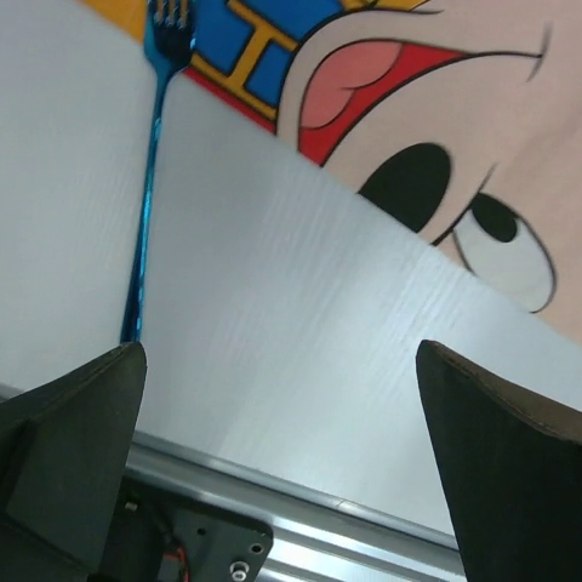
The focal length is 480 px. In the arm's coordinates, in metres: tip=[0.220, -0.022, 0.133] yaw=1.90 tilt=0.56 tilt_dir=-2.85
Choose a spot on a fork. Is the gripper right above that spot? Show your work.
Fork: at (169, 35)
Where the gripper would land: (277, 258)
Gap right in the image ≈ -0.051 m
Gap up in the image ≈ 0.113 m
Image right, in the arm's axes = (cos(yaw), sin(yaw)) = (cos(1.90), sin(1.90)) = (-0.323, 0.946)
Image up, in the arm's axes = (-sin(yaw), cos(yaw)) = (-0.946, -0.323)
Move = gap right * image right + gap up * image up = -0.051 * (-0.323, 0.946) + 0.113 * (-0.946, -0.323) = (-0.090, -0.085) m
Target = tip + move = (0.220, -0.022) + (-0.090, -0.085) = (0.130, -0.107) m
Distance to move = sqrt((-0.090)^2 + (-0.085)^2) = 0.124 m
Lined up (within 0.02 m)? 0.124 >= 0.02, so no
